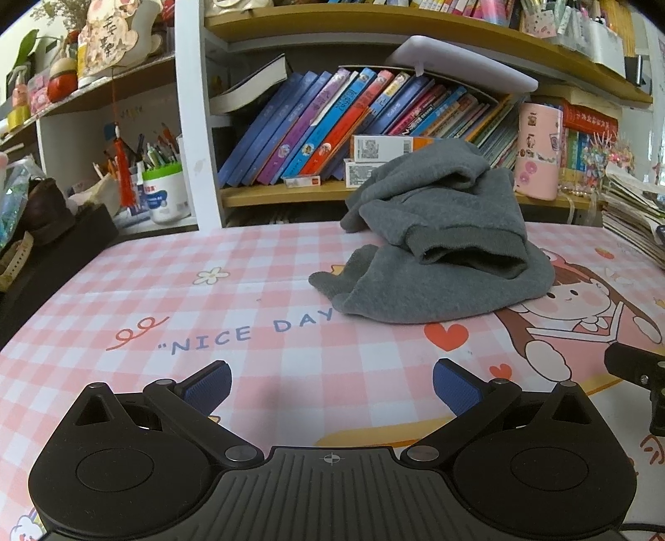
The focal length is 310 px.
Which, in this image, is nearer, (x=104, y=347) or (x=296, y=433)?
(x=296, y=433)

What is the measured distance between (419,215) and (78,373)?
1.082ft

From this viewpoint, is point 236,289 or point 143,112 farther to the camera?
point 143,112

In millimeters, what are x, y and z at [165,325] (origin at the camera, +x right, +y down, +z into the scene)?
(-145, 34, 239)

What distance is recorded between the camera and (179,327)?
0.777 ft

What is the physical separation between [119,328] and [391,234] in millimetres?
267

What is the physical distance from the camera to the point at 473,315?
231 millimetres

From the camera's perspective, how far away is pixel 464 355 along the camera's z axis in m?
0.20

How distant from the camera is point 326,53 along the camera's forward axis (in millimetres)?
454

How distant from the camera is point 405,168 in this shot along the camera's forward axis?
321 mm

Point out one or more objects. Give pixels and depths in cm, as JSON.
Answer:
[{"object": "pink checked tablecloth", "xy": [166, 291], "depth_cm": 28.9}]

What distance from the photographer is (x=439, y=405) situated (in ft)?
0.54

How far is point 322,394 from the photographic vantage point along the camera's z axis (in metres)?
0.18

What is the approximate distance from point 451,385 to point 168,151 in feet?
2.21

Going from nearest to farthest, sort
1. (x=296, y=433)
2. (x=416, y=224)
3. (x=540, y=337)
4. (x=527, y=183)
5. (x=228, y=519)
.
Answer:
(x=228, y=519)
(x=296, y=433)
(x=540, y=337)
(x=416, y=224)
(x=527, y=183)

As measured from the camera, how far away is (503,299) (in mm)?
235

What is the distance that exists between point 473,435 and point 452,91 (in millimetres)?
534

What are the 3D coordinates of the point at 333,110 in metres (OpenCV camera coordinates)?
(0.000, -0.284, 0.444)
